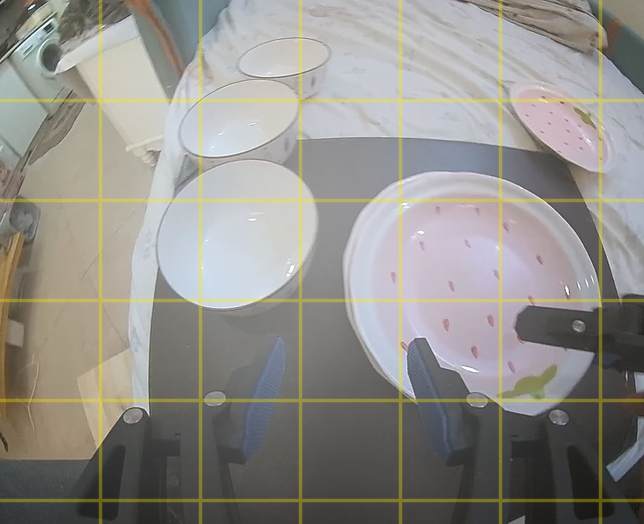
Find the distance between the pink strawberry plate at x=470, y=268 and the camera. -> 0.204 metres
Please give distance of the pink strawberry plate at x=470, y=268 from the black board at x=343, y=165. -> 0.155 metres
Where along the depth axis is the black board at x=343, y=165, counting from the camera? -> 0.275 metres
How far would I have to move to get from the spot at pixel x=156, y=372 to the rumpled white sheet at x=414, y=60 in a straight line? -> 0.513 metres
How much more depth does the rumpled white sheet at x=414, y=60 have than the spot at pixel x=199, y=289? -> 0.167 metres
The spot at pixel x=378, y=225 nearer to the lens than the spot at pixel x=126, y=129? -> Yes
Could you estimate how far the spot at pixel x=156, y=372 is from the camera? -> 0.202 metres
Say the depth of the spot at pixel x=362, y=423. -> 0.184 metres
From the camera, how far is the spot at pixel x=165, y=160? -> 0.293 metres
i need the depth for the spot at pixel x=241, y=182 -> 0.211 metres
